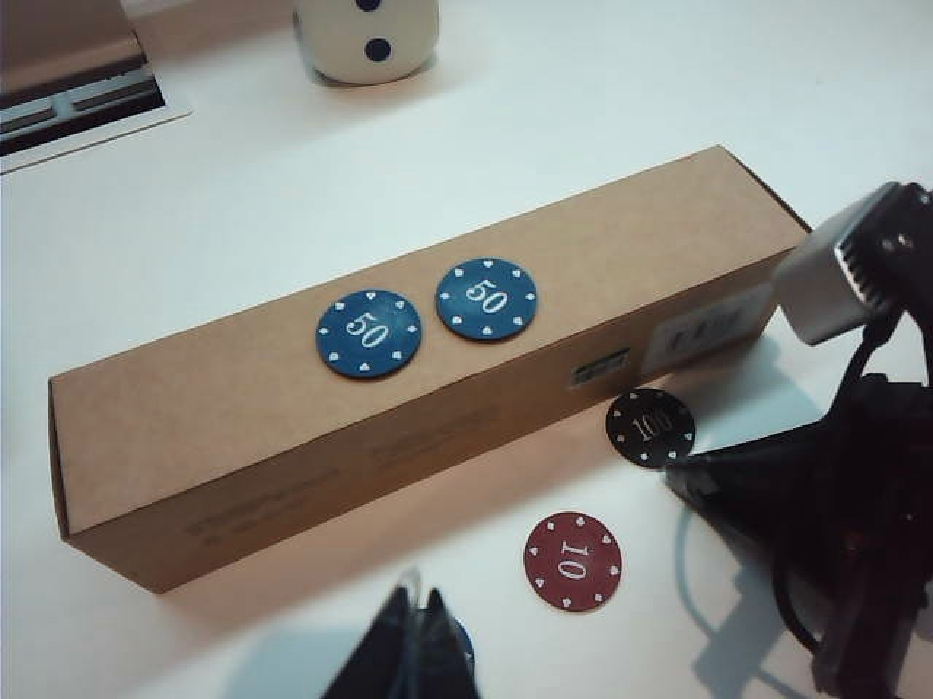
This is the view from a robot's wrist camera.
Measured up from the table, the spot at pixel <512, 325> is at 6.9 cm.
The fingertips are 16.9 cm off the table.
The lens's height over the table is 27.0 cm.
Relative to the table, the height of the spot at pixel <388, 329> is 6.9 cm.
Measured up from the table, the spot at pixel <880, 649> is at 8.7 cm.
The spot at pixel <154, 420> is 6.7 cm above the table.
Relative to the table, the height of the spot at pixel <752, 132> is 0.0 cm.
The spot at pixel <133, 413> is 6.7 cm above the table.
